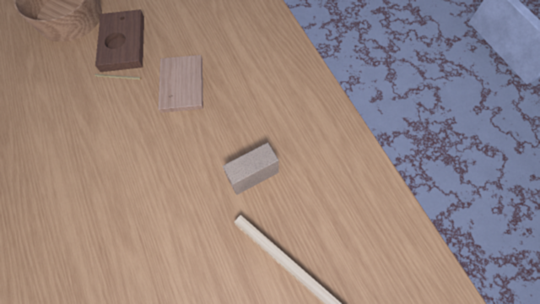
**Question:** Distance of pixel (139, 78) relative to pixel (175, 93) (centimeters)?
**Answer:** 6.2 cm

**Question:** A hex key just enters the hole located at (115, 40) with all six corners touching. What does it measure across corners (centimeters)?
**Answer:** 3.0 cm

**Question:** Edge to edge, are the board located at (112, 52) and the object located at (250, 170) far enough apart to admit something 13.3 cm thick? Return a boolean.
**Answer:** true

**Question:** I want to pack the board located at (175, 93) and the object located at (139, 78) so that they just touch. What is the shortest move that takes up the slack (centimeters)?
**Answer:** 2.8 cm

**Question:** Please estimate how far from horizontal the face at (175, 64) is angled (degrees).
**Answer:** 0°

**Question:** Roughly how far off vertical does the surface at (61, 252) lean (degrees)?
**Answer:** 90°

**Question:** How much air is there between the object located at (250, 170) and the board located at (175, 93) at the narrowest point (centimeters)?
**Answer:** 10.3 cm

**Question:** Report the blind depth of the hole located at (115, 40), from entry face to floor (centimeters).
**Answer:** 1.1 cm

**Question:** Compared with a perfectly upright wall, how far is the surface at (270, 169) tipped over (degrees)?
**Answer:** 1°

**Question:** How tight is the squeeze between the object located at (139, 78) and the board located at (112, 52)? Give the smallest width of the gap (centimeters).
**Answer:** 0.4 cm

